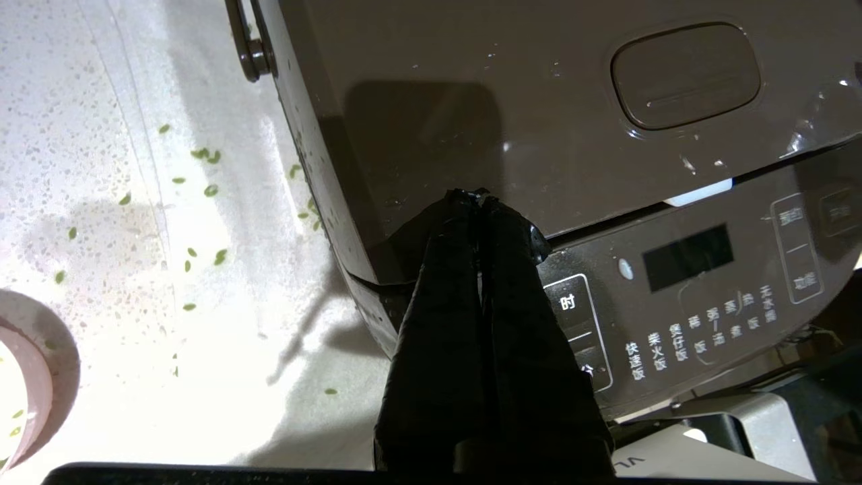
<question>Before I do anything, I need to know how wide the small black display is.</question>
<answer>~1.5 cm</answer>
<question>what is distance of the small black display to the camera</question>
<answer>~15.5 cm</answer>
